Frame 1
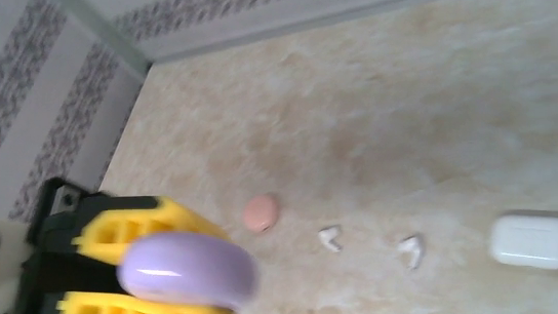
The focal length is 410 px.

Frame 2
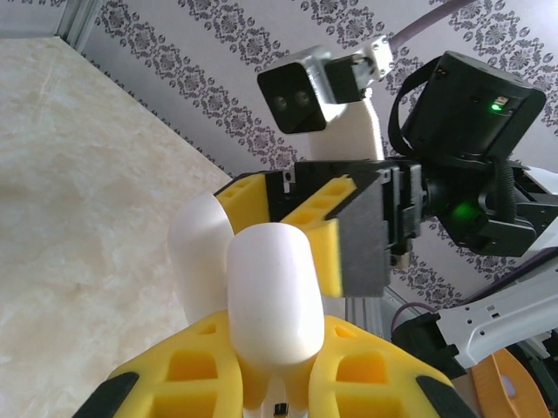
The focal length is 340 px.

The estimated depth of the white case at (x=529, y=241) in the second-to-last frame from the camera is 13.3 inches.
